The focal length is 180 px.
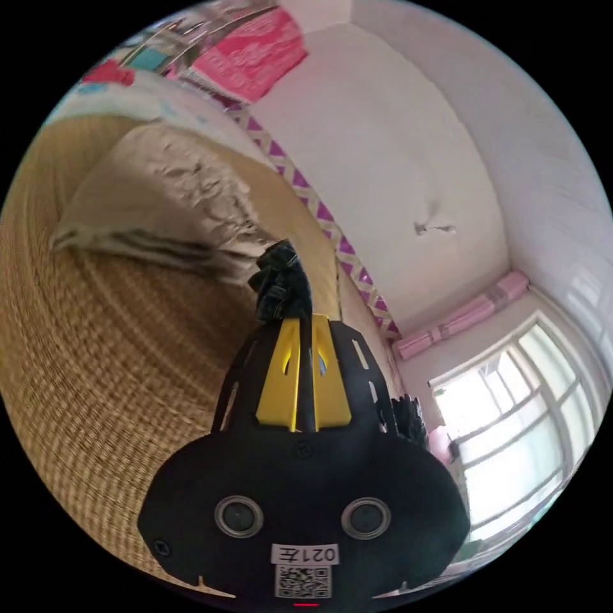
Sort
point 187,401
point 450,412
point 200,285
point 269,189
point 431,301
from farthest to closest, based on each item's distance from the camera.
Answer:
point 431,301 → point 450,412 → point 269,189 → point 200,285 → point 187,401

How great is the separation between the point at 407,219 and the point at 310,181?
47.85 inches

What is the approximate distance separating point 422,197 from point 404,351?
2068mm

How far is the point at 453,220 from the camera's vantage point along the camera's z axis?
5.444ft

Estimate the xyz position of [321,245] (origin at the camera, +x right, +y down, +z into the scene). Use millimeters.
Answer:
(112, -558, 1449)

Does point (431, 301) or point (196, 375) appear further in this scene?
point (431, 301)

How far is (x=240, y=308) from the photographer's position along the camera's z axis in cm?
33.4

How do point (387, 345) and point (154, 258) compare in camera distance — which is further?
point (387, 345)

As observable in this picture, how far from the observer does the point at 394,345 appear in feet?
8.53

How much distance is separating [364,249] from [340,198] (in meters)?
0.68

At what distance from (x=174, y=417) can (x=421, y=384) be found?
2589mm

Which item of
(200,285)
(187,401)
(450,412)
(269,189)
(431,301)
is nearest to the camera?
(187,401)

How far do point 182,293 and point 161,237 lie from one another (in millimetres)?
93

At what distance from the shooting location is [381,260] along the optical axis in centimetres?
211.7

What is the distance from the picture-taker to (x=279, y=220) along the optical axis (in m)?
0.82

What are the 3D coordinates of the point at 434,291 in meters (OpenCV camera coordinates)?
(1.809, -0.295, 2.200)

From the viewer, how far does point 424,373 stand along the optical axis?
2050 mm

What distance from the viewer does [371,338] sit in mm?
1495

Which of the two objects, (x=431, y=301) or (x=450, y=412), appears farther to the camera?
(x=431, y=301)

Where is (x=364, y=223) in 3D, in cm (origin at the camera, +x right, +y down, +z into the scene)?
(66.8, -104.4, 191.0)

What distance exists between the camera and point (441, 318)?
232.4 cm

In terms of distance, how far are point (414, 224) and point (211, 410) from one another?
246.1 centimetres

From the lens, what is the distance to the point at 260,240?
430mm
